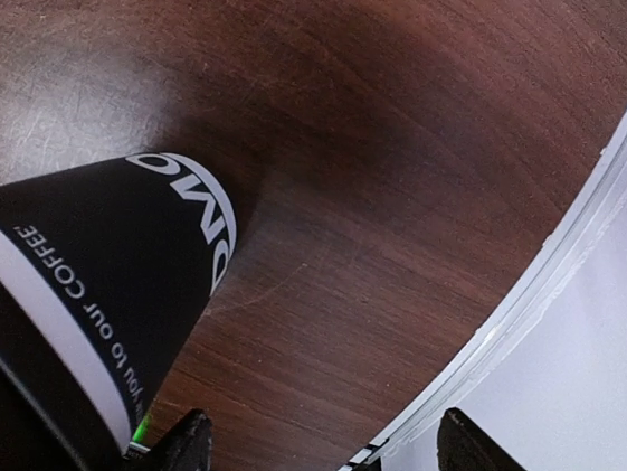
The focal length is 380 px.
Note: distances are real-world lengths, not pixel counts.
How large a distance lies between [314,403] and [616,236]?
21.1 cm

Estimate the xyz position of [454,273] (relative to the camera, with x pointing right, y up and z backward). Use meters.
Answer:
(0.066, -0.018, -0.170)

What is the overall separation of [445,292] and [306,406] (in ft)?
0.353

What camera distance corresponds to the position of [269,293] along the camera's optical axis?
0.582 feet

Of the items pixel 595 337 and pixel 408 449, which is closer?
pixel 595 337

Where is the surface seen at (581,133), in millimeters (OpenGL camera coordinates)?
(121, 46, -138)

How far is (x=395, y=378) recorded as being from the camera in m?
0.200

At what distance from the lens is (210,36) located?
0.129m

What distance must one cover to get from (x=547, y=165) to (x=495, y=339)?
0.127m

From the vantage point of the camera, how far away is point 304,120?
143 mm

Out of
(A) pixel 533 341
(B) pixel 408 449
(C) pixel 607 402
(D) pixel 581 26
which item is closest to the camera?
(D) pixel 581 26

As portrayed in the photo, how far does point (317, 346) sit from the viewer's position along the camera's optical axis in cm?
19.0

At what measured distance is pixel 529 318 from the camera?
220 millimetres

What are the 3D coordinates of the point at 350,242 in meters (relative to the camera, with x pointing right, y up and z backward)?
(0.016, -0.003, -0.164)

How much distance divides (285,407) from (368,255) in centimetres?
11.3

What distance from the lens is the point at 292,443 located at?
230 mm

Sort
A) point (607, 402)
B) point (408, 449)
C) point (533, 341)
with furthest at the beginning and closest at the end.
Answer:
1. point (408, 449)
2. point (533, 341)
3. point (607, 402)

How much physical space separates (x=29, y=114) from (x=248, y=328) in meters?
0.155

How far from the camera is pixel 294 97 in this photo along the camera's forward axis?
0.139 m

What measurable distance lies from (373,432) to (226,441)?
0.333 feet

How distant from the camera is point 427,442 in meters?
0.269

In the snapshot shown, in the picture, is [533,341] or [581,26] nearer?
[581,26]

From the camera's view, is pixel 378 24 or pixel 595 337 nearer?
pixel 378 24
